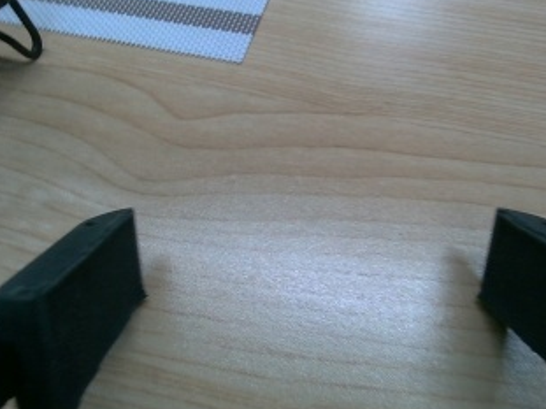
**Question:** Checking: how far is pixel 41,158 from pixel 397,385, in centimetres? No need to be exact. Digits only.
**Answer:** 12

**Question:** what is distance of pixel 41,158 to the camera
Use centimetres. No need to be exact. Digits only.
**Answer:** 12

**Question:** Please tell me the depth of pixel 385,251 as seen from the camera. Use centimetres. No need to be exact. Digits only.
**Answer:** 10

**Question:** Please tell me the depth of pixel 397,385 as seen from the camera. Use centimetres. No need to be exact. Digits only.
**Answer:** 9

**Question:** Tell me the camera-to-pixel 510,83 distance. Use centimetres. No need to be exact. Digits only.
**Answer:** 13

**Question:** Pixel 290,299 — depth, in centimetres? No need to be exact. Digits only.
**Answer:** 10

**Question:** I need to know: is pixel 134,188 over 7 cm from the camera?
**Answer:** yes

